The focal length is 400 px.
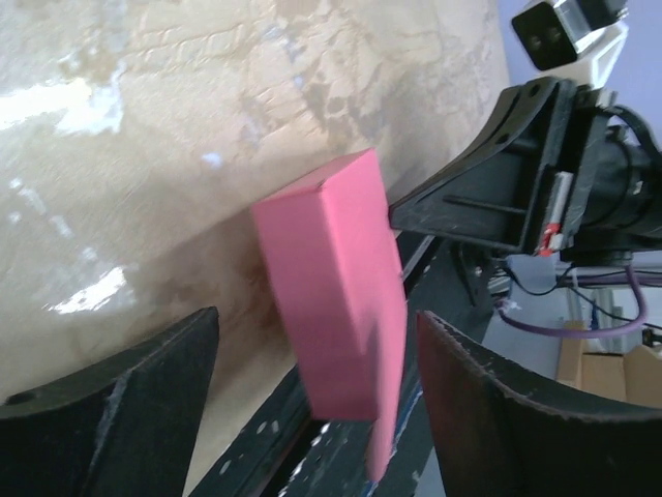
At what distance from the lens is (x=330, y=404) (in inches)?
5.49

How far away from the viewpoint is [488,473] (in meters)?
0.079

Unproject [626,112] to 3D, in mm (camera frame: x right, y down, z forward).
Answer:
(168, -81, 232)

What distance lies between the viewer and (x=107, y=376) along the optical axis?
0.273ft

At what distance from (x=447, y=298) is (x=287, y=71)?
0.228 m

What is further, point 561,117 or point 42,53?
point 561,117

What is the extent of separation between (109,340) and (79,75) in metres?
0.090

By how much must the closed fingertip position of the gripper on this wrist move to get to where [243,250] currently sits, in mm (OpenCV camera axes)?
(-35, -25, 37)

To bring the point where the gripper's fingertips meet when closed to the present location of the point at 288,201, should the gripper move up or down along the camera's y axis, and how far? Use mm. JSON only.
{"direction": "up", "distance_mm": 39}

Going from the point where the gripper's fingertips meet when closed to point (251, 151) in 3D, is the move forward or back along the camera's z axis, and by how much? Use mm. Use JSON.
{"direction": "forward", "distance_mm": 43}

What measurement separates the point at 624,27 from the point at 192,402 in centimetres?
28.9

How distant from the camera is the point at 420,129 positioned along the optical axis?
13.14 inches

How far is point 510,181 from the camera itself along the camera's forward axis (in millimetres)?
239

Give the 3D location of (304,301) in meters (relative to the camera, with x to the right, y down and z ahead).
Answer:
(-0.010, 0.016, 0.128)

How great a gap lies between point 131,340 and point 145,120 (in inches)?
3.20

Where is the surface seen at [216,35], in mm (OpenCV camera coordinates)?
(-54, -96, 177)

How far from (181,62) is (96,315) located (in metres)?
0.104

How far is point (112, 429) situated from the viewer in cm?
7.7

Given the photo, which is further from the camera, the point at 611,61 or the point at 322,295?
the point at 611,61

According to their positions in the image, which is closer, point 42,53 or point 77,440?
point 77,440

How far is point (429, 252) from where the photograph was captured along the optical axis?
338 millimetres

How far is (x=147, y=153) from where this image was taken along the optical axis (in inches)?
5.93

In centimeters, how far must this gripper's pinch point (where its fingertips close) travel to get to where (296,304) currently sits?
2.1

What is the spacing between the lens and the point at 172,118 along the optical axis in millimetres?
159

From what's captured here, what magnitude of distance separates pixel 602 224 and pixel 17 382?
0.304 metres

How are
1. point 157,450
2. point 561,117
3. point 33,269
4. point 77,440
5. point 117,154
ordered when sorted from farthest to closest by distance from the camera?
point 561,117
point 117,154
point 33,269
point 157,450
point 77,440

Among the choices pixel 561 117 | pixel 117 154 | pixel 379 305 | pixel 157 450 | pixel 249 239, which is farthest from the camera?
pixel 561 117
